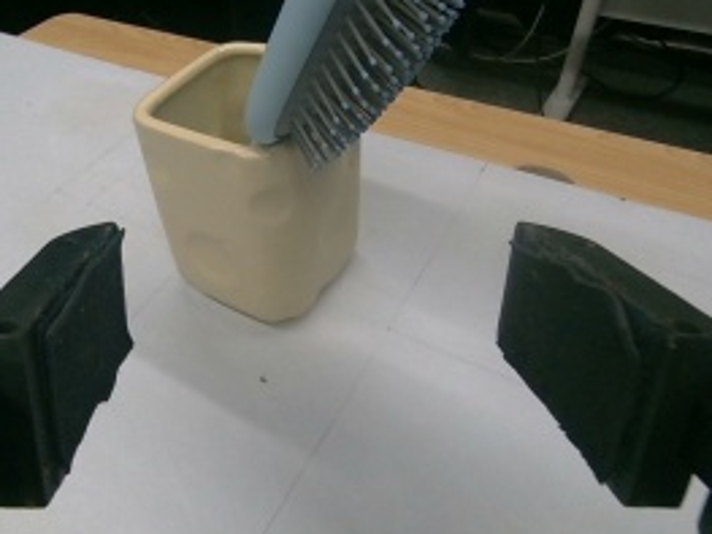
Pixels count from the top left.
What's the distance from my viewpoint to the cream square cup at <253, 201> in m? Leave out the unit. 0.230
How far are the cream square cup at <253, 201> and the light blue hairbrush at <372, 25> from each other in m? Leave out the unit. 0.092
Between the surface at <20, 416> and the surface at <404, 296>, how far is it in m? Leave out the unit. 0.251
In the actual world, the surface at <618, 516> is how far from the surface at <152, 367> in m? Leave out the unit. 0.203
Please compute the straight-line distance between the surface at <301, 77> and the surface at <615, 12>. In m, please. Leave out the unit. 1.495
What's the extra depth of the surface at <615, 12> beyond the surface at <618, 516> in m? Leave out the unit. 1.199
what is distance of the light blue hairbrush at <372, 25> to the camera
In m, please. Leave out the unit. 0.161
